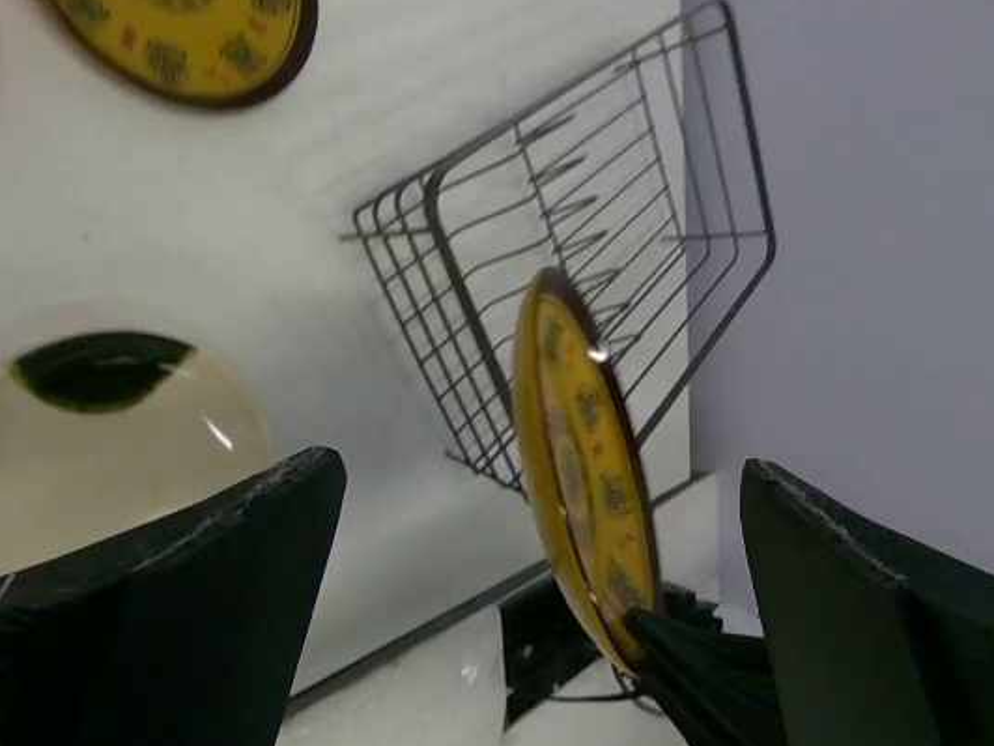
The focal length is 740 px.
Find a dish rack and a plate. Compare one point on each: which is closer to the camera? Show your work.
Dish rack: at (610, 178), depth ~ 69.0 cm
Plate: at (202, 15), depth ~ 37.8 cm
Compare the depths: 37.8 < 69.0
Answer: plate
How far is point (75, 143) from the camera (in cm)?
33.9
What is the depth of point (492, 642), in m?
0.585
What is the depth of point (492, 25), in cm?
55.3
